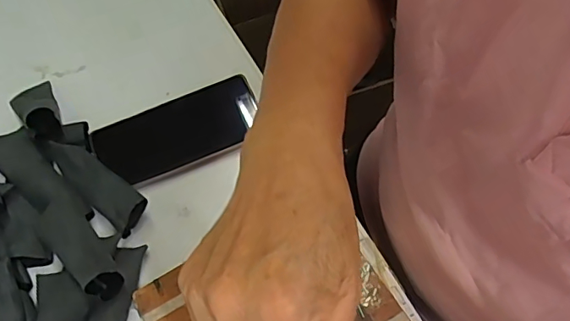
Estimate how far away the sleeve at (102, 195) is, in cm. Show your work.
Edge pixels: (49, 141), (136, 225)
Physical size ~ 10.7 cm
Size in pixels = sqrt((136 - 49)**2 + (225 - 141)**2) = 121 px
Focal length ~ 480 px
Depth = focal length * physical size / size in pixels = 480 * 10.7 / 121 = 42.4 cm
